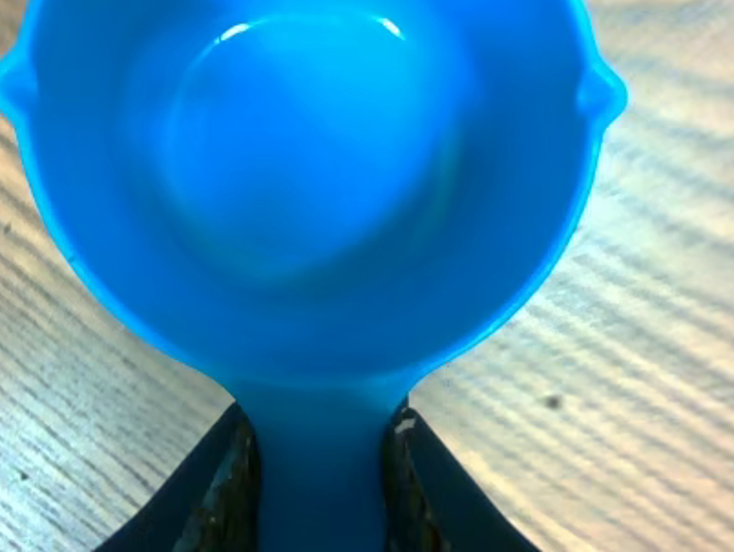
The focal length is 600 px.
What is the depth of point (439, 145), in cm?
12.7
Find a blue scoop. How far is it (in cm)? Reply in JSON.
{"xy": [305, 88], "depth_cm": 13.0}
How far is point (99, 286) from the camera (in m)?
0.092
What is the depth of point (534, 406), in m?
0.147
